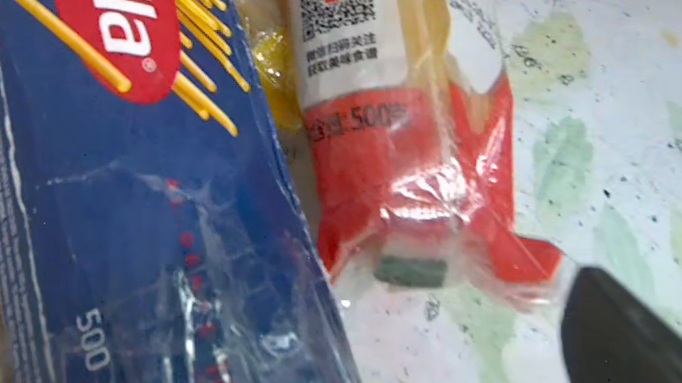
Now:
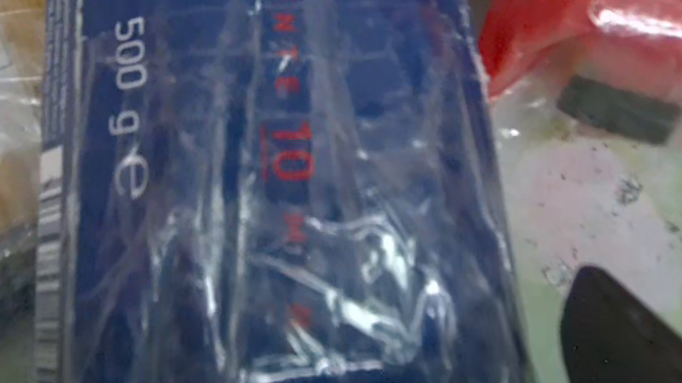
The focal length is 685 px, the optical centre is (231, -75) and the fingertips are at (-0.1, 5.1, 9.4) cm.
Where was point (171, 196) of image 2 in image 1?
out of view
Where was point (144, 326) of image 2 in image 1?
out of view
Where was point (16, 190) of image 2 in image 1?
out of view
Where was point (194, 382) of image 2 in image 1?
out of view
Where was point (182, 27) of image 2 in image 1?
[130, 310]
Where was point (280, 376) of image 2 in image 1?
out of view
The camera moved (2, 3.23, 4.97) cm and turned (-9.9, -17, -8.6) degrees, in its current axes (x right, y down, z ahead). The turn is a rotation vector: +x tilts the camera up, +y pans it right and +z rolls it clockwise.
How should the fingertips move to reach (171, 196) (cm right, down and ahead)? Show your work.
Same point in image 1: out of view, so can't triangulate
Depth by eye ~ 9.0 cm
Right of the camera ~ -0.8 cm
Down from the camera ~ 3.3 cm
From the fingertips = (right, down, depth) - fingertips = (-0.8, 3.3, 9.0) - (-0.1, 5.1, 9.4) = (-0.7, -1.8, -0.4) cm
Would the fingertips close on that exact spot? maybe
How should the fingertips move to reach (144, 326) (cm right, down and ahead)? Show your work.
Same point in image 1: out of view, so can't triangulate
Depth by eye ~ 8.5 cm
Right of the camera ~ -1.1 cm
Down from the camera ~ 4.7 cm
From the fingertips = (right, down, depth) - fingertips = (-1.1, 4.7, 8.5) - (-0.1, 5.1, 9.4) = (-1.0, -0.4, -0.9) cm
Would the fingertips close on that exact spot? yes
